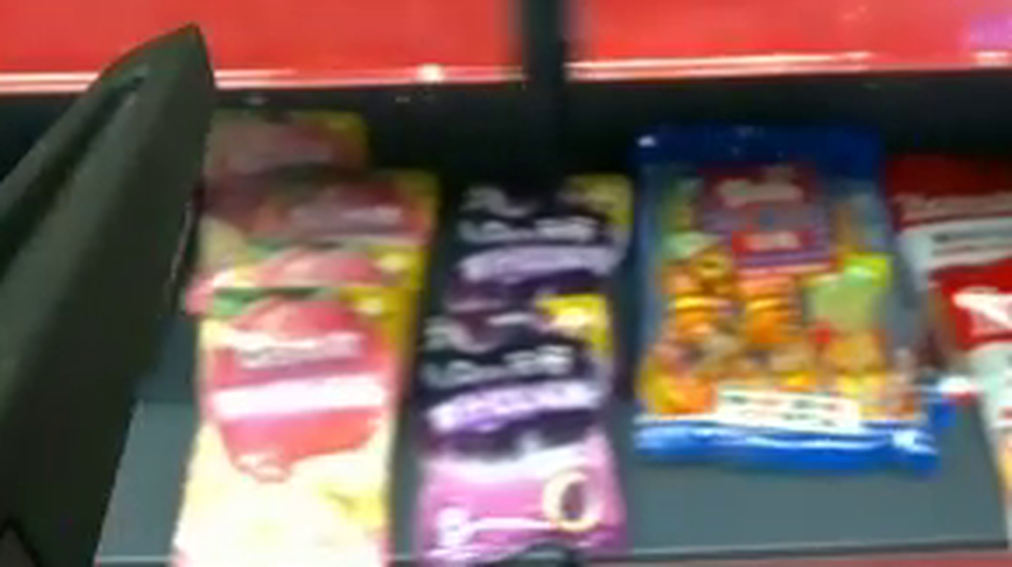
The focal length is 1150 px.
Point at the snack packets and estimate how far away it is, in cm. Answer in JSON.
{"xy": [506, 351], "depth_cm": 66.1}
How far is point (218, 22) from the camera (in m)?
0.308
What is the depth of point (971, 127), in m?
0.772
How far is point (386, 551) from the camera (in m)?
0.600
